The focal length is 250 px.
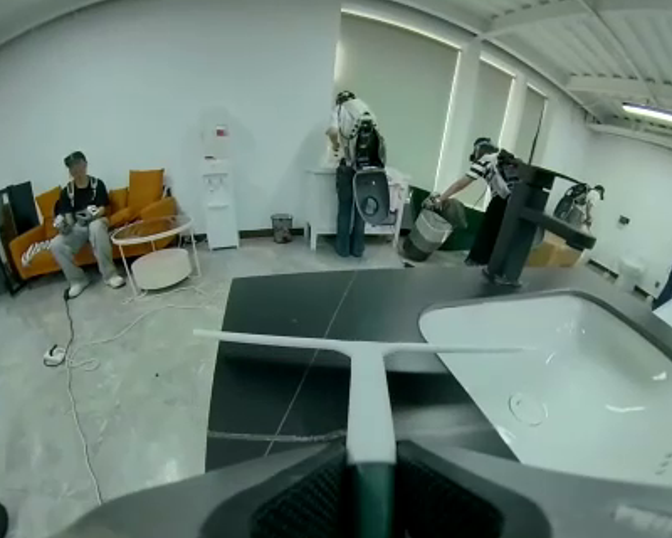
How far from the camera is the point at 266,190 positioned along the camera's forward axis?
8.523 feet

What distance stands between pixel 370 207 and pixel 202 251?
1616mm

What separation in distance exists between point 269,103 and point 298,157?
1.927ft

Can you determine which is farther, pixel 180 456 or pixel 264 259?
pixel 264 259

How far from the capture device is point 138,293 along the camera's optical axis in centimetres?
160.7

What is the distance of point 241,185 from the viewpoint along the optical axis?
2518 millimetres

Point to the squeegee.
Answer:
(370,392)

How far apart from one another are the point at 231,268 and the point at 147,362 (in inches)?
42.39

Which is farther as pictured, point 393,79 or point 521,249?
point 393,79

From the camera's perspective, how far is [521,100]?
106.64 inches

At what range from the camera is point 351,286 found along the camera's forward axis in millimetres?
297

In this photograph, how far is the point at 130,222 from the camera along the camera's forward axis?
195.6cm

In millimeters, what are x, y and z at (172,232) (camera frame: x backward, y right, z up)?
(-1513, -1046, 257)

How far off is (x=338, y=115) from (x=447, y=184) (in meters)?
1.85

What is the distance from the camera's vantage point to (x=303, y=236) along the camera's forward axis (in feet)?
9.41

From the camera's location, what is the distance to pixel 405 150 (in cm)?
284.3

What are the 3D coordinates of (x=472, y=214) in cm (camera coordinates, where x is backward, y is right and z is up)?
(-245.9, 141.8, 61.3)

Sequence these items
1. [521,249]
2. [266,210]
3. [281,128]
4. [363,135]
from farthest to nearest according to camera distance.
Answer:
[266,210] > [281,128] > [363,135] > [521,249]
